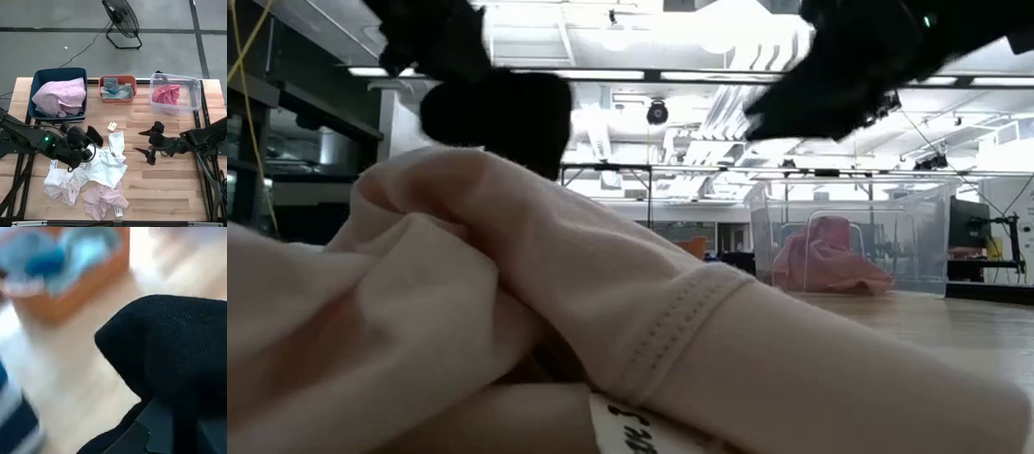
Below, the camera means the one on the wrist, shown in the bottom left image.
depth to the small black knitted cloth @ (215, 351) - 92 mm
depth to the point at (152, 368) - 101 mm
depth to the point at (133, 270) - 436 mm
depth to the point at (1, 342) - 394 mm
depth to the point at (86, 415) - 302 mm
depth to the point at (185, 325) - 100 mm
